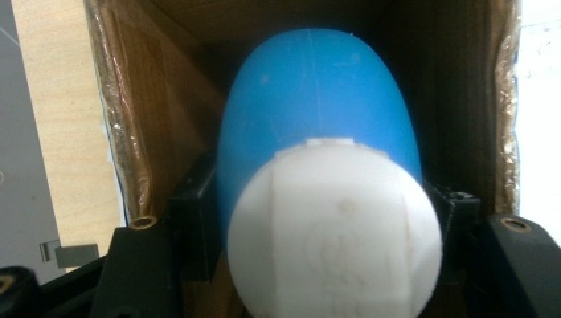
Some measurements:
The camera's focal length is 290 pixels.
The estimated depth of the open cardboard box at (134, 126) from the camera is 8 centimetres.
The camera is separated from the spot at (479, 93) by 7 centimetres.
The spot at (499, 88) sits 7 centimetres from the camera.
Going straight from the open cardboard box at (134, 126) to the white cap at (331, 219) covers 6 centimetres.
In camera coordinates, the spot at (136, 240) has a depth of 6 centimetres.
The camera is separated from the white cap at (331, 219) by 6 centimetres.
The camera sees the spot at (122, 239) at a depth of 6 centimetres.
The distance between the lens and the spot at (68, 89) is 26 centimetres.
